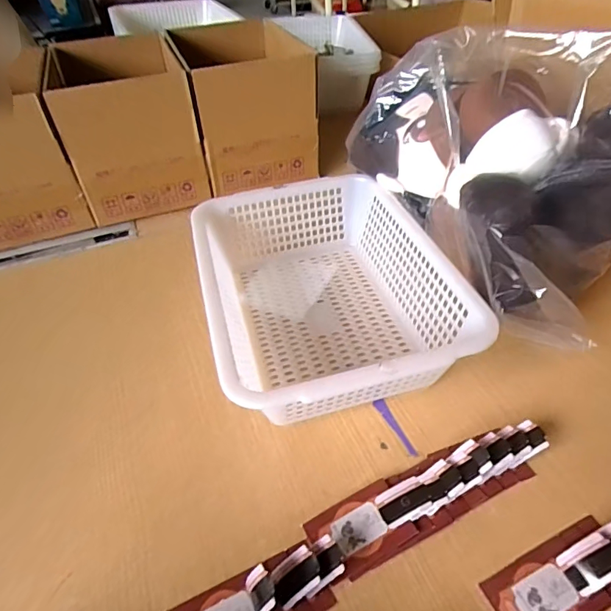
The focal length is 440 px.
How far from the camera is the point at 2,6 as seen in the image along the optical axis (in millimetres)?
1153

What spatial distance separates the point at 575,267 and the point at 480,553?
30.4 cm

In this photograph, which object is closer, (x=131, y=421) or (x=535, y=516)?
(x=535, y=516)

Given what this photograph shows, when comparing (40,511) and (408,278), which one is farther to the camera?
(408,278)

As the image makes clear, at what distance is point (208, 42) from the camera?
2.977 ft

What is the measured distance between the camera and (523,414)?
0.468 metres

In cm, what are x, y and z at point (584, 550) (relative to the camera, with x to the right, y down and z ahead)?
(21.9, 19.2, 34.9)

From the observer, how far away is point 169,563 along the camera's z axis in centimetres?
37.6

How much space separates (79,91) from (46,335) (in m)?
0.492

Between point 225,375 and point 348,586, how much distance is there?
19.8cm

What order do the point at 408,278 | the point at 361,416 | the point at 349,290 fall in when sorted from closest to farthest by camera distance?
the point at 361,416 → the point at 408,278 → the point at 349,290

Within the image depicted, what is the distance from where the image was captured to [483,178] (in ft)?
1.434

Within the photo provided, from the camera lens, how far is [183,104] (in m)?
0.837

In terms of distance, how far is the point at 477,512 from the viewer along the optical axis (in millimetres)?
392

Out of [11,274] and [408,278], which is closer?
[408,278]

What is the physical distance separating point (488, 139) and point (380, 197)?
163 mm

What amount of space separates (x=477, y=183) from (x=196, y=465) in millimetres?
394

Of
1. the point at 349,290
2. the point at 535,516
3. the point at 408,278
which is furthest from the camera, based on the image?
the point at 349,290

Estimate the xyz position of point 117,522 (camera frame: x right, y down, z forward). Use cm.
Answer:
(-17.1, 19.8, 40.5)

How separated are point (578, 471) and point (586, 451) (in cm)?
2.6

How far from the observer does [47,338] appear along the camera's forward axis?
0.900 m

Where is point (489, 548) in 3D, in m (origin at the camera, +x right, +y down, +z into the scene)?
(0.154, 0.203, 0.372)

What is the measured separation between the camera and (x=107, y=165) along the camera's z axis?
28.91 inches
